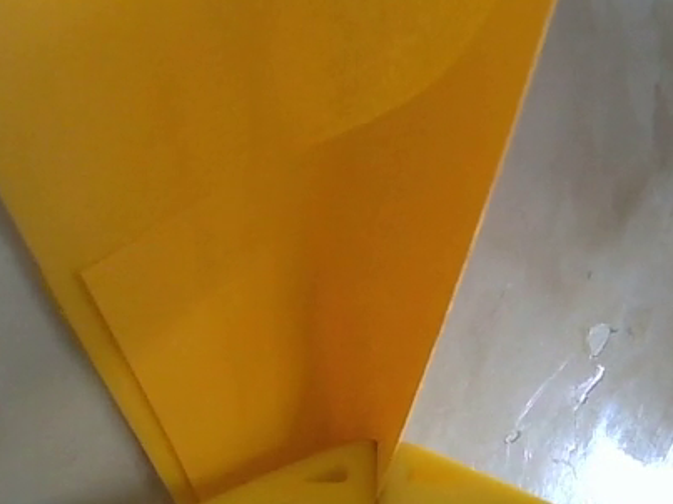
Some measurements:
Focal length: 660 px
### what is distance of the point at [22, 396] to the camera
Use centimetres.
7.3 centimetres

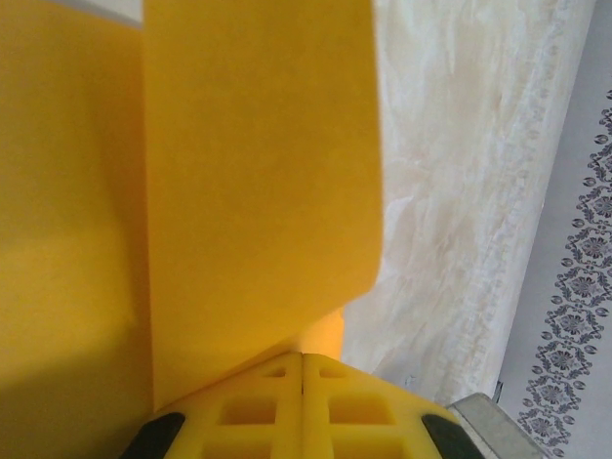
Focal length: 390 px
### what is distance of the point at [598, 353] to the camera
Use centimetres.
55.4 centimetres

